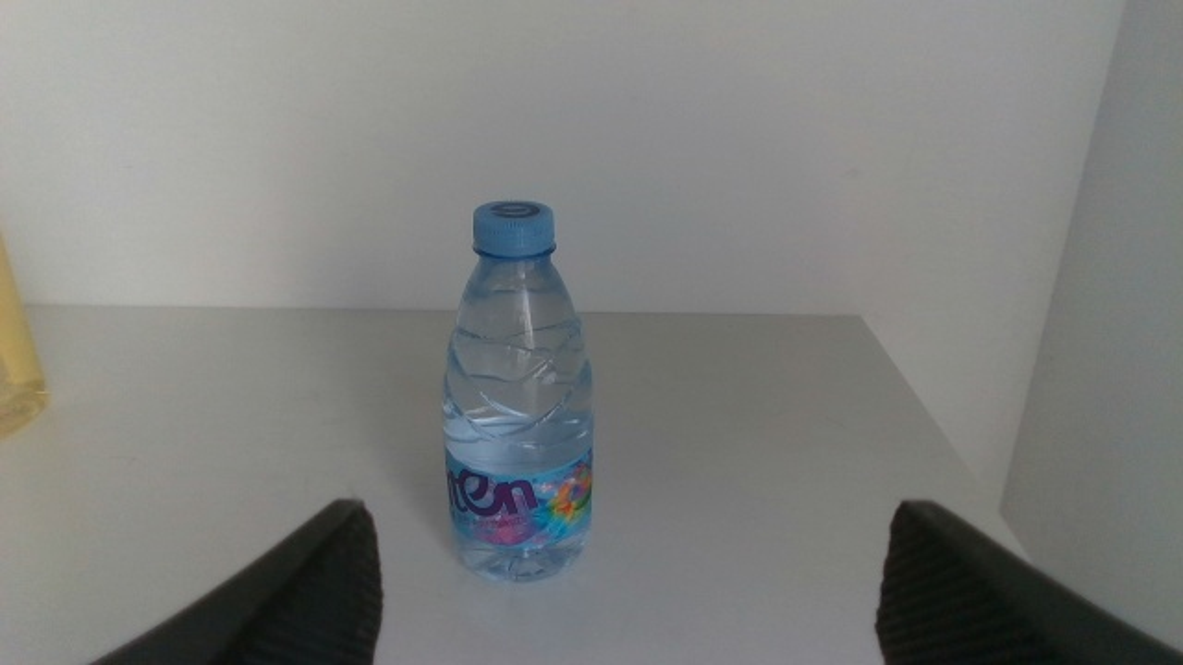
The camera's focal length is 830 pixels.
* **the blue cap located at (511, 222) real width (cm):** 3
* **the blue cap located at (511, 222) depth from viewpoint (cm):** 32
